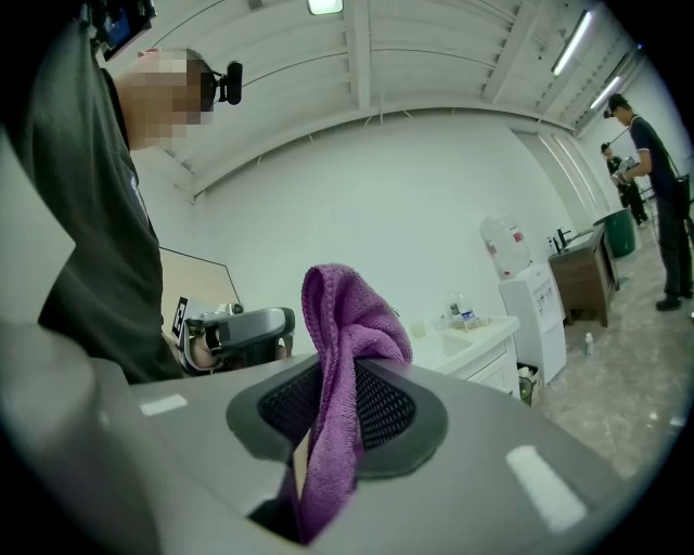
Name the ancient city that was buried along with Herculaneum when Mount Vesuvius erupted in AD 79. Pompeii
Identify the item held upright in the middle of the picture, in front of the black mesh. It is a purple cloth that looks like a towel.
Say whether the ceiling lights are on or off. They are on.
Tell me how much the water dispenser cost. Can't tell from the photo.
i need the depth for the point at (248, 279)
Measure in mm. Maybe 1200 millimeters.
